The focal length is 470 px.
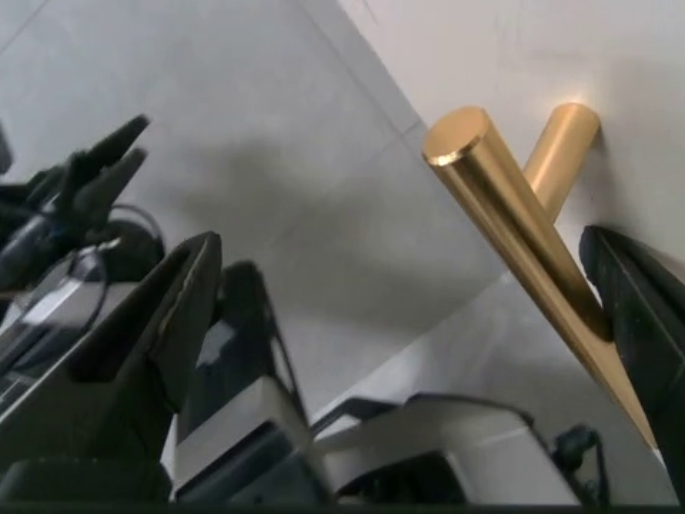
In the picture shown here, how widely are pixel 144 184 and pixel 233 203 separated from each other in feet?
0.41

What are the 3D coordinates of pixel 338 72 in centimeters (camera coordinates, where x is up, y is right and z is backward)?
(24.5, -0.4, -61.7)

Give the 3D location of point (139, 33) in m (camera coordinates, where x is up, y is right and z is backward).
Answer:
(0.271, -0.246, -0.574)

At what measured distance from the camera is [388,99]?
645 mm

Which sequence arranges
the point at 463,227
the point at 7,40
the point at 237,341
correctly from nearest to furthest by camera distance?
the point at 237,341 < the point at 7,40 < the point at 463,227

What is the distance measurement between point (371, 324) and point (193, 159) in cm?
45.3

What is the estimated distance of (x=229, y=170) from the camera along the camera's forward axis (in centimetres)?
68.6

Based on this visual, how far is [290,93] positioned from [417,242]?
0.33 metres

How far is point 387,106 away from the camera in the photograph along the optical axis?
651 millimetres

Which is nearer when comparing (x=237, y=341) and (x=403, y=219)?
(x=237, y=341)

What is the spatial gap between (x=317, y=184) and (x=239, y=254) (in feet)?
0.59

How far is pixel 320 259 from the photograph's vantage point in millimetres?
796

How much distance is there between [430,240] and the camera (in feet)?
2.64

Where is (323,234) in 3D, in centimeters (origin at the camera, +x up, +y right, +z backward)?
(3.7, -3.1, -77.0)

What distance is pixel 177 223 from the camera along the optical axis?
72.6 centimetres

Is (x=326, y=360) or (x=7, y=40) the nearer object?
(x=7, y=40)

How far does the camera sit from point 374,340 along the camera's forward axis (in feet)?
3.10

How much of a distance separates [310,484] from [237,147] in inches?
18.39

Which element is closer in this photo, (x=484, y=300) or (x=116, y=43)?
(x=116, y=43)

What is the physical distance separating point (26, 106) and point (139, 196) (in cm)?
17.6

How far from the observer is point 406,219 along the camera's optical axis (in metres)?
0.77

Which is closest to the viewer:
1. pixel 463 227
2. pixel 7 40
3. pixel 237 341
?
pixel 237 341

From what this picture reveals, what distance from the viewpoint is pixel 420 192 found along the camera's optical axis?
2.442 ft
